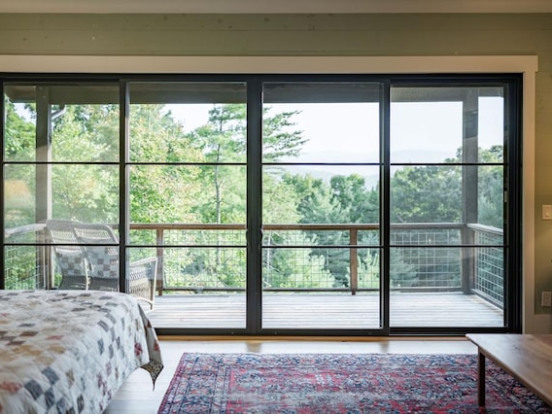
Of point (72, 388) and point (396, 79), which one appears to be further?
point (396, 79)

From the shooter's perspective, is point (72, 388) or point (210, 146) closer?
point (72, 388)

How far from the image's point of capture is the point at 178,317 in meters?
4.07

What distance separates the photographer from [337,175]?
13.3 feet

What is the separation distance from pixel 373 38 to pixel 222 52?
1272 millimetres

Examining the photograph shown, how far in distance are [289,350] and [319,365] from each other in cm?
41

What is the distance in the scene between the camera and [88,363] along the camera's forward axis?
6.50 feet

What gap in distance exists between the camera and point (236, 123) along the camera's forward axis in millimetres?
4008

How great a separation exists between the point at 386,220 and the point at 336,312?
910mm

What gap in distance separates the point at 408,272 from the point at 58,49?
11.6ft

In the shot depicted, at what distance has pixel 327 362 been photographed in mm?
3329

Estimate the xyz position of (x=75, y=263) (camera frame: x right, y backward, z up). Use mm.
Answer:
(-1736, -4001, -492)

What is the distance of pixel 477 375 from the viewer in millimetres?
2878

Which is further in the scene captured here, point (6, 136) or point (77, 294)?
point (6, 136)

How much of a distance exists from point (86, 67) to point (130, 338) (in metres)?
2.41

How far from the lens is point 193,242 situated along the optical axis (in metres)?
4.05

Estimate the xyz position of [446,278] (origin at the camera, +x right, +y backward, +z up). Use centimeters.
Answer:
(149, -413, -62)

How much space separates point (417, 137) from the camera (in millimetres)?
4074

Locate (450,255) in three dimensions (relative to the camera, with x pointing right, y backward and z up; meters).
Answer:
(1.52, -4.13, -0.42)

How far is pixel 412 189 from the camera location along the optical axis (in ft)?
13.4

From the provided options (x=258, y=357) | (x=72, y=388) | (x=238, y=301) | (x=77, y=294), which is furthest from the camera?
(x=238, y=301)

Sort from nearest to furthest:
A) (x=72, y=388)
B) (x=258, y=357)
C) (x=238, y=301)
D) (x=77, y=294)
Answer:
(x=72, y=388), (x=77, y=294), (x=258, y=357), (x=238, y=301)

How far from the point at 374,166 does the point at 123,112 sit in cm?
218
